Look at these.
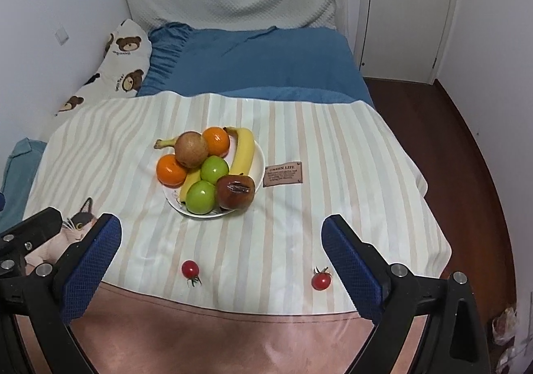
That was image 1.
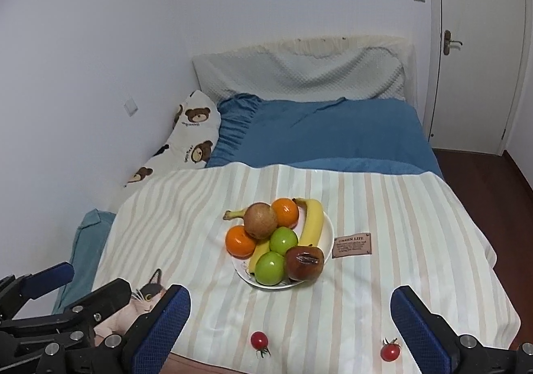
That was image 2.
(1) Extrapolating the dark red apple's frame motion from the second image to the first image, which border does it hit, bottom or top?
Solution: Top
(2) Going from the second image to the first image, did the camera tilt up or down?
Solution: Down
